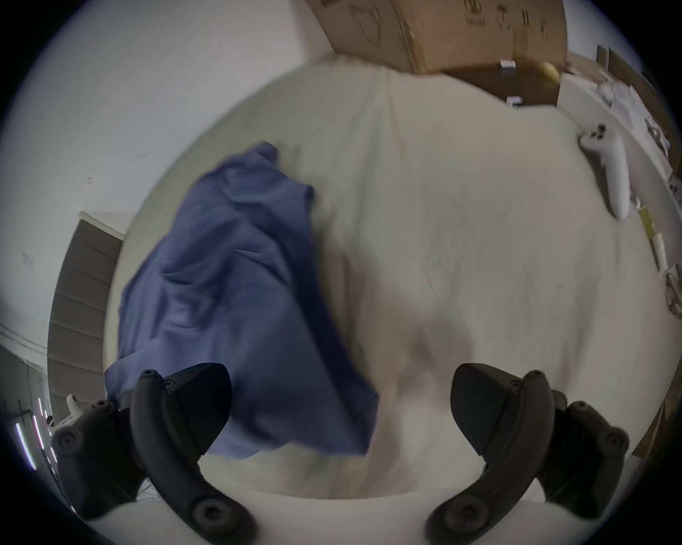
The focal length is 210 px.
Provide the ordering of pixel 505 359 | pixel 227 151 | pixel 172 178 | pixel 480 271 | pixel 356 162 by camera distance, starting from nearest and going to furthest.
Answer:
pixel 505 359, pixel 480 271, pixel 356 162, pixel 227 151, pixel 172 178

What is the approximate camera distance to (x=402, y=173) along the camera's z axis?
0.513 feet

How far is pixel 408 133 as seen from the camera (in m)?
0.172

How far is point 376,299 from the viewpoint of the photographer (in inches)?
5.08

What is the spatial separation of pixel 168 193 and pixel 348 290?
24.81 inches

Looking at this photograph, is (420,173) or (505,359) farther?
(420,173)

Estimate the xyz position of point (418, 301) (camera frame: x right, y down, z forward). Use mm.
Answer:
(47, 18, 120)

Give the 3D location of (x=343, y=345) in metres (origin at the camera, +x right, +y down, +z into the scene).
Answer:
(0.002, 0.045, 0.122)

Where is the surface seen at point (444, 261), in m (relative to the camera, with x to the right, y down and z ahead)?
(0.066, -0.007, 0.122)

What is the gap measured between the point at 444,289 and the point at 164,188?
2.659 feet

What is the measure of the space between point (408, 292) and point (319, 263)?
0.223 ft

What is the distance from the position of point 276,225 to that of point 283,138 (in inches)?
7.60

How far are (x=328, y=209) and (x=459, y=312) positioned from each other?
0.127 metres

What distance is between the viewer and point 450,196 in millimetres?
135

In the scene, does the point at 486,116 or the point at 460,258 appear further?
the point at 486,116

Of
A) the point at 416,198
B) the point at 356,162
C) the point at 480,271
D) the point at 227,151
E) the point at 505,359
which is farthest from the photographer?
the point at 227,151

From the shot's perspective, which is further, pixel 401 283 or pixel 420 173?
pixel 420 173

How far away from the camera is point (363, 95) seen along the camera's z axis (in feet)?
0.757

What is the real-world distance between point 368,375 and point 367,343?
0.020 m

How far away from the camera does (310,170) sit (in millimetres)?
197

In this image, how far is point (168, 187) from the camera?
18.05 inches

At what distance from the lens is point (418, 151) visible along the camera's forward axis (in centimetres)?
15.9

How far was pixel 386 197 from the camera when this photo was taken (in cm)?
15.3
